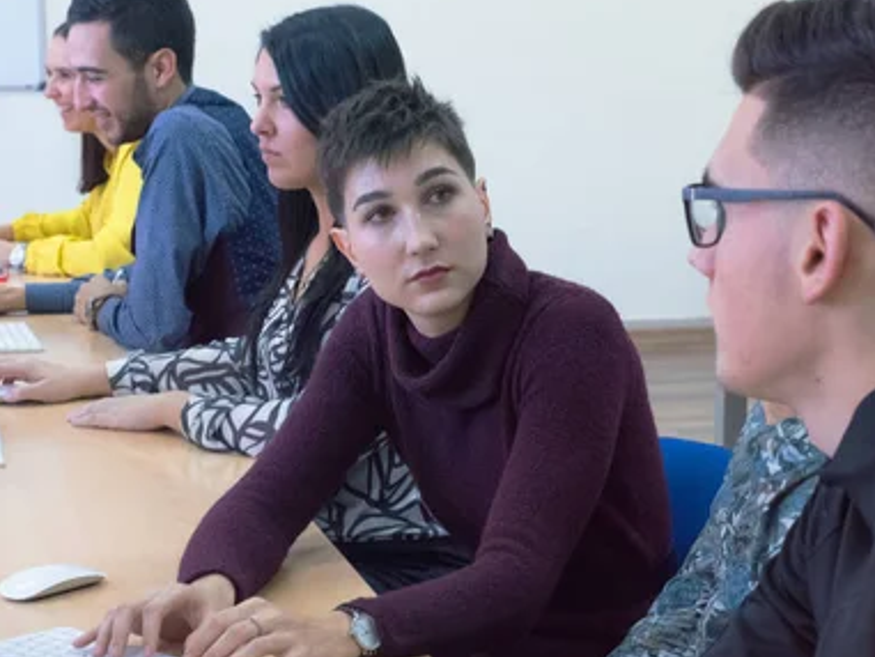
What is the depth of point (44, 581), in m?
1.589
